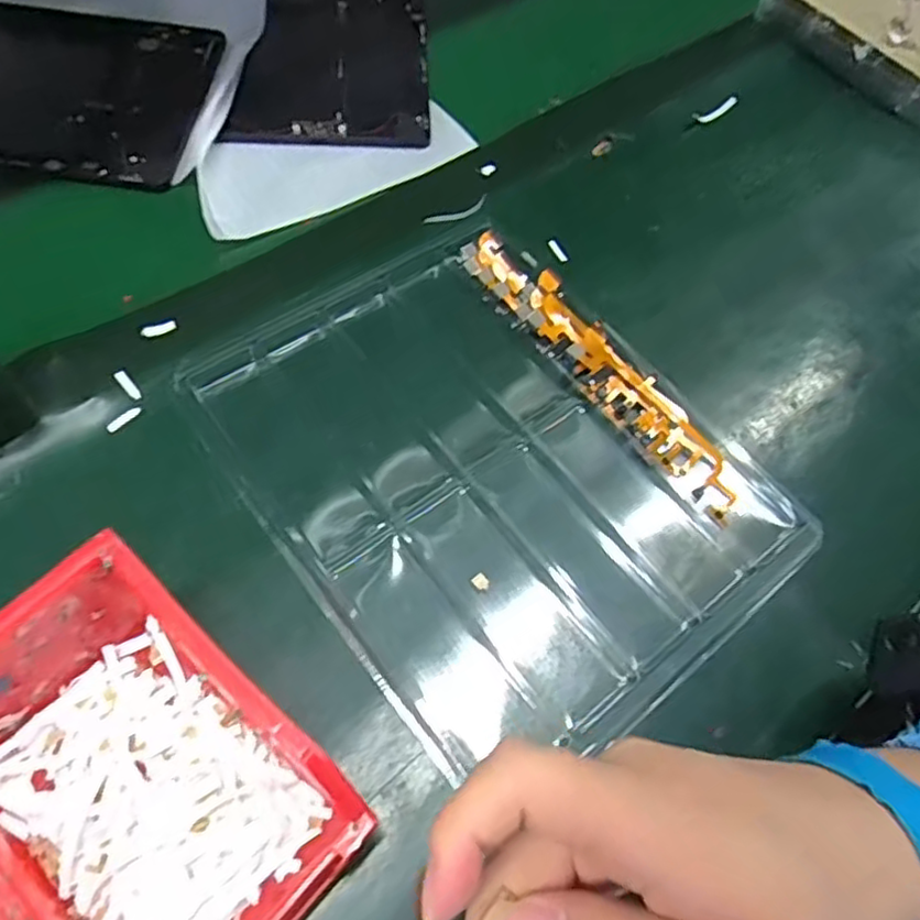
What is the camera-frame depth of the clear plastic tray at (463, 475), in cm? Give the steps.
Opposite edges: (332, 289), (648, 716)
Actual size across the view ~ 27.2 cm
Apparent size = sqrt((648 - 332)**2 + (716 - 289)**2) = 531 px
Focal length ~ 720 px
Depth = focal length * actual size / apparent size = 720 * 27.2 / 531 = 36.9 cm
